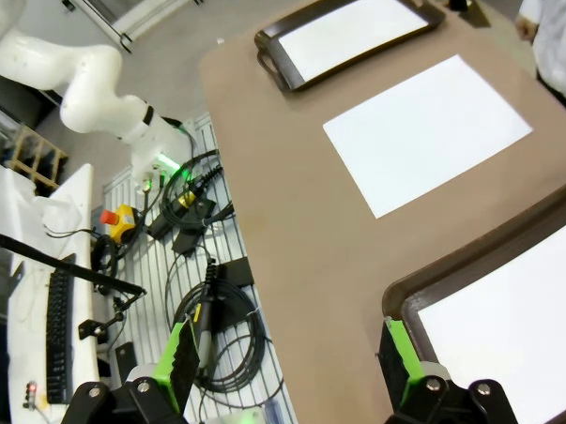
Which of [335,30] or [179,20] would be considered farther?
[179,20]

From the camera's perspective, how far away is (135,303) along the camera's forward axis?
80.7 cm

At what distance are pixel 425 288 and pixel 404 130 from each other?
0.26m

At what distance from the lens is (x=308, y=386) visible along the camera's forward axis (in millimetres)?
415

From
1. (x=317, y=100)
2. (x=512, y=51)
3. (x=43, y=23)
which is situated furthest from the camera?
(x=43, y=23)

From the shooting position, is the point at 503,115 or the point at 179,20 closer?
the point at 503,115

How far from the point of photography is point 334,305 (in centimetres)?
45.1

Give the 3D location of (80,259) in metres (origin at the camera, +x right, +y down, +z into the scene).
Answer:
(-0.609, 0.137, 0.888)

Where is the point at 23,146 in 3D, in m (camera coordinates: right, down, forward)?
(-2.643, -0.695, 2.706)

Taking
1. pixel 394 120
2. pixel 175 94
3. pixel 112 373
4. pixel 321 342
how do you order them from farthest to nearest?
pixel 175 94 → pixel 112 373 → pixel 394 120 → pixel 321 342

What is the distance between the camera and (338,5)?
74.0 cm

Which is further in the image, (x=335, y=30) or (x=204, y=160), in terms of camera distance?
(x=204, y=160)

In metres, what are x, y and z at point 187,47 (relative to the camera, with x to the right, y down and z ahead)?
(-0.908, -1.571, 2.886)

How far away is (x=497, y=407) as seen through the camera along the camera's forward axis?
7.0 cm

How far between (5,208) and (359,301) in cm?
103.7

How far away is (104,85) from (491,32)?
1.98 metres

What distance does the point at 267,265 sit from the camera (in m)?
0.52

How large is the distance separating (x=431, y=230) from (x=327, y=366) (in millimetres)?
233

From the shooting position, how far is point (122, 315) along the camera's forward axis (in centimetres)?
73.6

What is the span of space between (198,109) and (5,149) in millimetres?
2256

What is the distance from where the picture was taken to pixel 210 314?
0.65 meters

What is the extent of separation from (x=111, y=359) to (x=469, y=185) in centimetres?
90.8

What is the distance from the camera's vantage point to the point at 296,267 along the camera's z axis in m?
0.50
